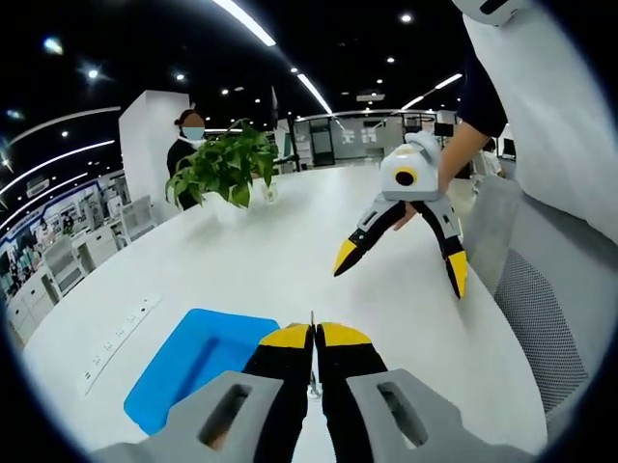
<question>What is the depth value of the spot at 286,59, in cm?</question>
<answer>270.3 cm or so.</answer>
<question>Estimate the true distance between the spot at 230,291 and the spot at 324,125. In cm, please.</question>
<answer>Straight line: 574.5 cm.</answer>
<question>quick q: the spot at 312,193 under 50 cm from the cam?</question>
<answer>Nope.</answer>
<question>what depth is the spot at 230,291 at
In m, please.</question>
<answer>I'd say 0.317 m.</answer>
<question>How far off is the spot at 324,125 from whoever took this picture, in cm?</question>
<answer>515.4 cm.</answer>
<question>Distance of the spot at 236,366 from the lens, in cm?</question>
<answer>The camera is 18.0 cm from the spot at 236,366.</answer>
